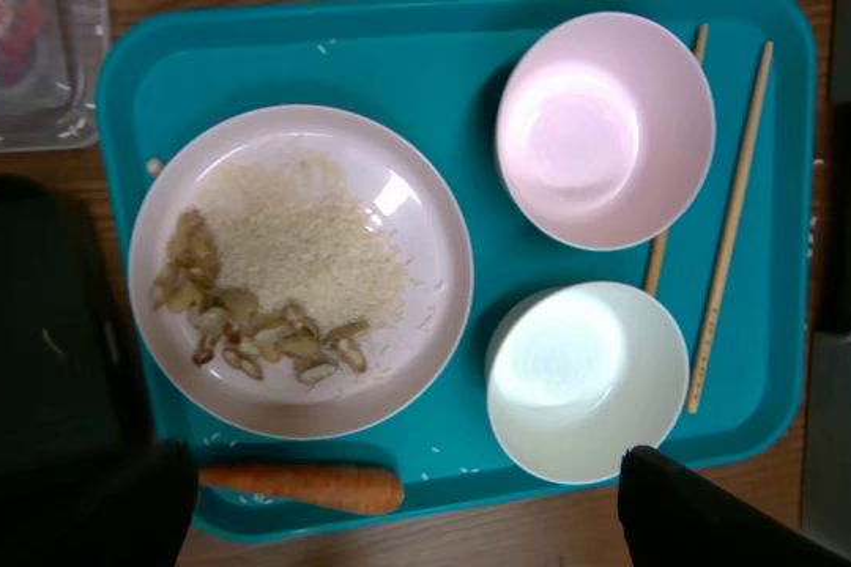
To bring the round white plate at pixel (x=284, y=410) to the horizontal middle of the image, push it to the right.
Horizontal move in the image needed to bring the small white bowl at pixel (x=588, y=355) to the teal tray at pixel (x=413, y=68): left.
In this shot, the vertical image direction of the round white plate at pixel (x=284, y=410) with respect to the teal tray at pixel (x=413, y=68) is down.
